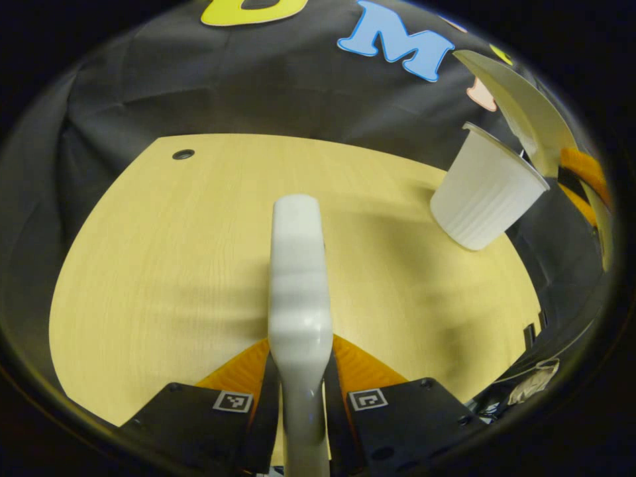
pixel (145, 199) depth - 11 inches
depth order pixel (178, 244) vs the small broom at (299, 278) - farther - pixel (178, 244)
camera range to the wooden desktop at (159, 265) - 9 inches
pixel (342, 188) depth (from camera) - 16 inches
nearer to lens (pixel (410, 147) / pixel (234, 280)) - pixel (234, 280)
